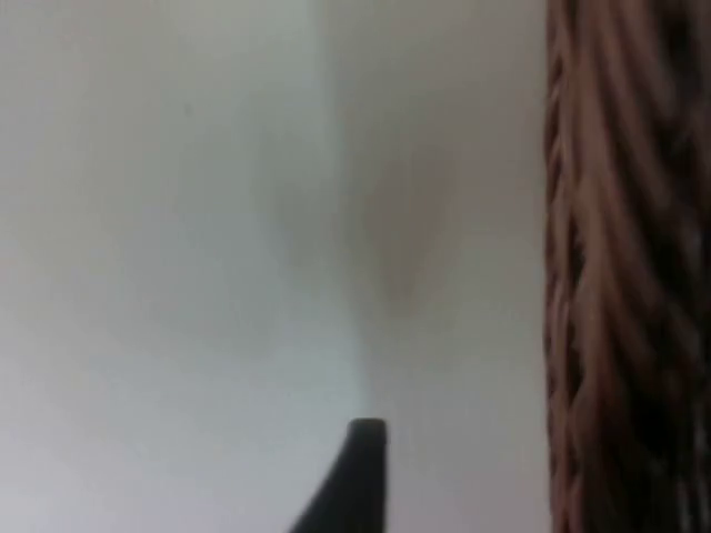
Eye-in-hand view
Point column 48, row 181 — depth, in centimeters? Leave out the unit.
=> 13.6
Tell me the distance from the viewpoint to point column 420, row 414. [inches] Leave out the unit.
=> 6.7
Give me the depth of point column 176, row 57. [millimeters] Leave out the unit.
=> 133
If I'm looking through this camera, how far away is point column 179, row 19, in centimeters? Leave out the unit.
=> 13.1
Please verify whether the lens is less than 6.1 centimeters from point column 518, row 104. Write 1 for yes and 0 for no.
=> 0
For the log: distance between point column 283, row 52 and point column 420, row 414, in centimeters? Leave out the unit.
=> 9.1
